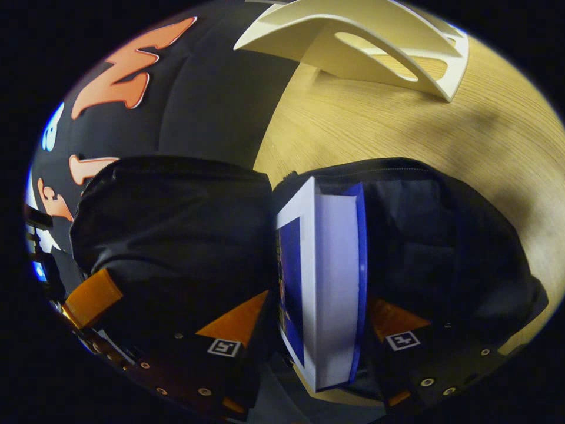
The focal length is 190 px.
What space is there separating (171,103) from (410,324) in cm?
58.8

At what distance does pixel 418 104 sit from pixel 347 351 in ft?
0.754

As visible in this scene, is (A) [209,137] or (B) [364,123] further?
(A) [209,137]

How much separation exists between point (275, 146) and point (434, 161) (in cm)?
40.2

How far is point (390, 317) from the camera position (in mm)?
73

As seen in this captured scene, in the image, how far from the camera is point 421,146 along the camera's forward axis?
126mm

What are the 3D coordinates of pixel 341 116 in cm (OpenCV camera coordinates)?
(8.0, -15.7, 23.2)

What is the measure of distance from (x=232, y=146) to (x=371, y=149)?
0.466 metres

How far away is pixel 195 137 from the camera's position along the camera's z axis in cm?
46.4

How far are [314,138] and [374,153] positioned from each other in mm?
142

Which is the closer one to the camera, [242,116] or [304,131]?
[304,131]

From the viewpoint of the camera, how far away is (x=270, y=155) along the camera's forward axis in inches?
19.37

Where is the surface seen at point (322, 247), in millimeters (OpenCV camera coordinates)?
(16, 17, 75)

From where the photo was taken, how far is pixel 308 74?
0.330 meters

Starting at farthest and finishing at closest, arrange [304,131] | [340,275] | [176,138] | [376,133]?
[176,138] → [304,131] → [376,133] → [340,275]

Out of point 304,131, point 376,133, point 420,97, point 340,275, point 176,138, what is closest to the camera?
point 340,275

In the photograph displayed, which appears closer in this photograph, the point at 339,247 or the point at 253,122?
the point at 339,247

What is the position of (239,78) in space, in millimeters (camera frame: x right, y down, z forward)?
(-127, -399, 372)

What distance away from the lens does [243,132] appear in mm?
525

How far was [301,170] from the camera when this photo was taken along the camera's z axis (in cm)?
33.1

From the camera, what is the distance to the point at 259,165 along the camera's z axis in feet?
1.915

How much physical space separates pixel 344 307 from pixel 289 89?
561 millimetres

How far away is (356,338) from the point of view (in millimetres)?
66
